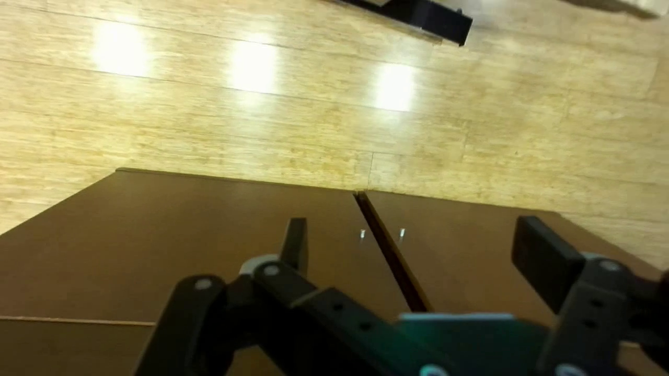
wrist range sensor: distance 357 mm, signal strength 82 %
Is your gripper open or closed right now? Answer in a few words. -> It is open.
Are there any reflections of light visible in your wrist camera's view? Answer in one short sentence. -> Yes, bright patches of light reflect off the shiny floor.
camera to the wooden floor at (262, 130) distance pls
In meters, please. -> Around 1.214 m
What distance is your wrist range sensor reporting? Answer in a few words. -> 357 mm
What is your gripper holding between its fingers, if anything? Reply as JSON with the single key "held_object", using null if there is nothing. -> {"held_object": null}
